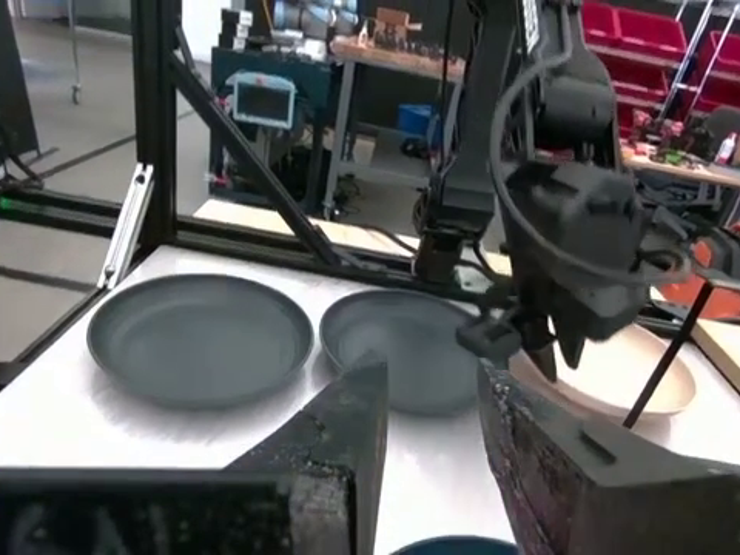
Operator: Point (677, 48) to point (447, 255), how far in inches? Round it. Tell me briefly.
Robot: Estimated: 145 in.
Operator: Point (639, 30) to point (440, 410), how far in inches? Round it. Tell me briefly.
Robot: Estimated: 150 in.
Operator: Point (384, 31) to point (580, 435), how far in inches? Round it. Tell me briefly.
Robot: Estimated: 110 in.
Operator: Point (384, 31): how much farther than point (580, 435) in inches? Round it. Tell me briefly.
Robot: 98 in.
